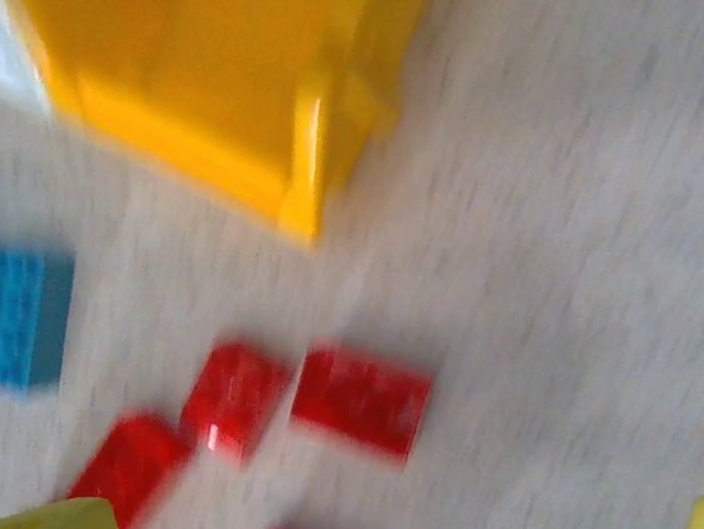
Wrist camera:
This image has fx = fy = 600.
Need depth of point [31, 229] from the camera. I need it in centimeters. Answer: 28.9 centimeters
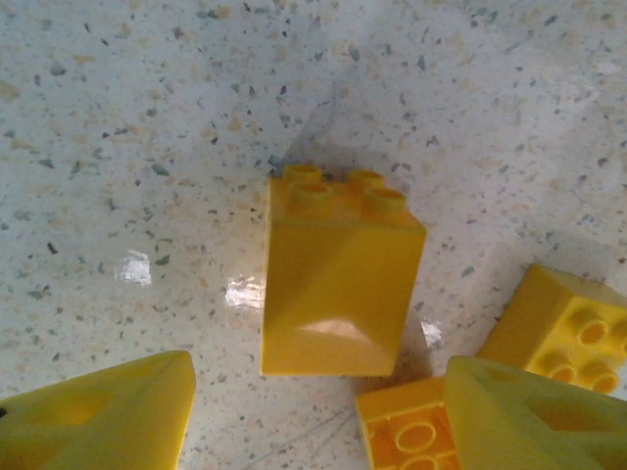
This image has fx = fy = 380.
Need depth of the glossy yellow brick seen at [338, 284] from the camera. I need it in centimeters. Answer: 7.9 centimeters
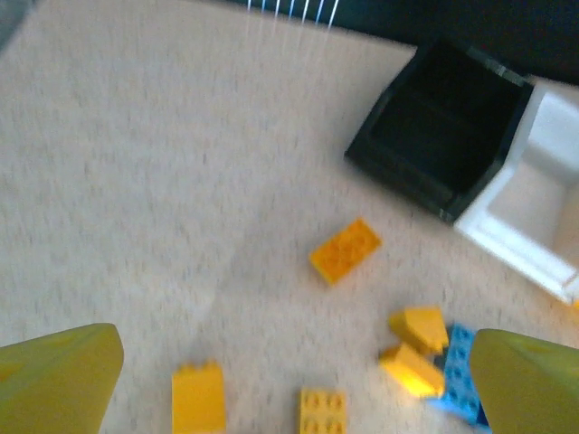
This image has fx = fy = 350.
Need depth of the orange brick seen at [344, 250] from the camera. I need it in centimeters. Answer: 30.0 centimeters
